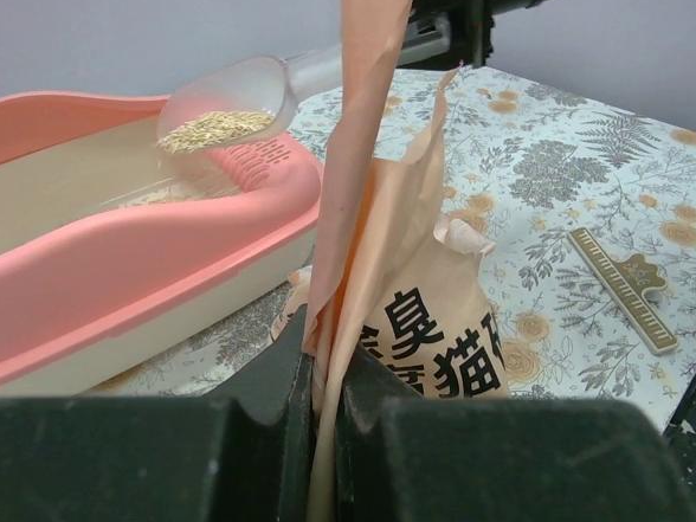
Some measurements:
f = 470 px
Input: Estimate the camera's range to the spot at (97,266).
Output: Roughly 28.9 cm.
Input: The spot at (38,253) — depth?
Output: Roughly 26.5 cm.
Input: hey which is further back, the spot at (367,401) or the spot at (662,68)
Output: The spot at (662,68).
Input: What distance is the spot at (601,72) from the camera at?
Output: Roughly 72.2 cm.
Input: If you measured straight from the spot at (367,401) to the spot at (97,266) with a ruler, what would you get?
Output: Roughly 26.9 cm.
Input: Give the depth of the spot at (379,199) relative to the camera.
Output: Roughly 9.6 cm.
